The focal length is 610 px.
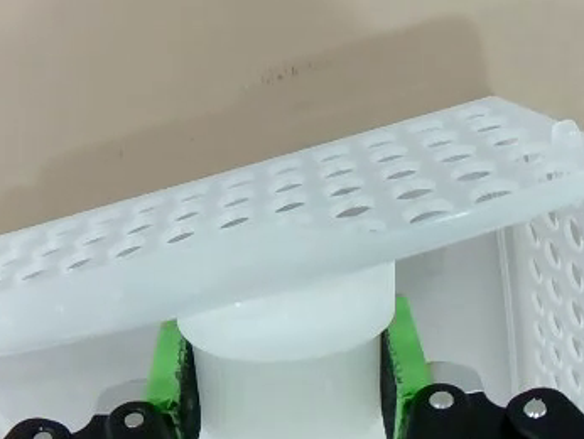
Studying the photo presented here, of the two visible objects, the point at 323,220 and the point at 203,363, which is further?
the point at 203,363

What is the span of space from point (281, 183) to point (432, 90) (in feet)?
0.171

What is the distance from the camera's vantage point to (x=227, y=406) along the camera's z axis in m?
0.130

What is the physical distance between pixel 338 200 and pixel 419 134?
0.040 metres

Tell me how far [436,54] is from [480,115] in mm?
22

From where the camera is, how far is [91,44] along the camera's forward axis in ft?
0.466

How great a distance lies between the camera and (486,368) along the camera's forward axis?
0.643 feet

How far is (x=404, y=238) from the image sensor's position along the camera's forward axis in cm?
8.8

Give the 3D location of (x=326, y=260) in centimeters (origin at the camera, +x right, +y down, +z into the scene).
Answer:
(0.5, 0.6, 8.8)

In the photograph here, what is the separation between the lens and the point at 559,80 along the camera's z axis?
0.504 ft

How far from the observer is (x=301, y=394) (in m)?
0.128

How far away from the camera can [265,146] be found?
15.7 cm

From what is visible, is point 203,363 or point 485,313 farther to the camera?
point 485,313

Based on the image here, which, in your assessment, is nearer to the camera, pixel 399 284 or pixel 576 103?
pixel 576 103

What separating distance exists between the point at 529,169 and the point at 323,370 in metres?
0.060

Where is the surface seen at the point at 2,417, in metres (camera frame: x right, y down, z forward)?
(-0.102, 0.073, 0.195)

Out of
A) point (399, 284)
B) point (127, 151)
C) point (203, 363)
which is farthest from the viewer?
point (399, 284)

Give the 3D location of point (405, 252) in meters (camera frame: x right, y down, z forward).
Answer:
(0.017, 0.005, 0.088)

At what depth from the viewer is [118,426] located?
107 mm

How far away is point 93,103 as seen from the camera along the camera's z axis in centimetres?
14.9

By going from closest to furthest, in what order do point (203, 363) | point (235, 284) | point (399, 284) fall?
point (235, 284) → point (203, 363) → point (399, 284)

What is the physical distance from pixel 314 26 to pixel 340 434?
0.097 metres

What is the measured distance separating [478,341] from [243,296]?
4.88 inches
